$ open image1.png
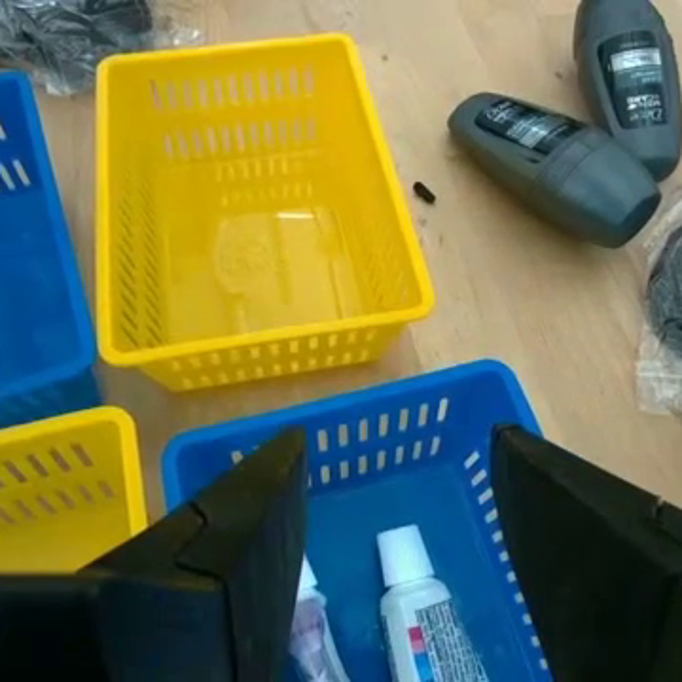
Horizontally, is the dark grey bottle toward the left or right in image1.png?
Right
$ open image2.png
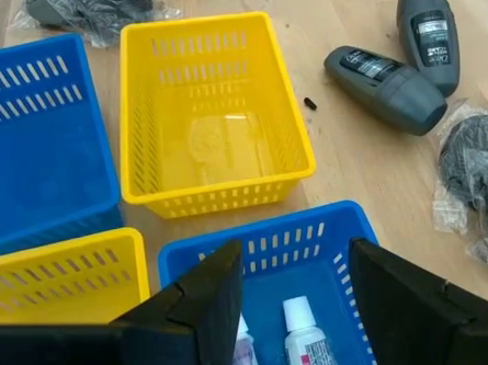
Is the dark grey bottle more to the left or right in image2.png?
Right
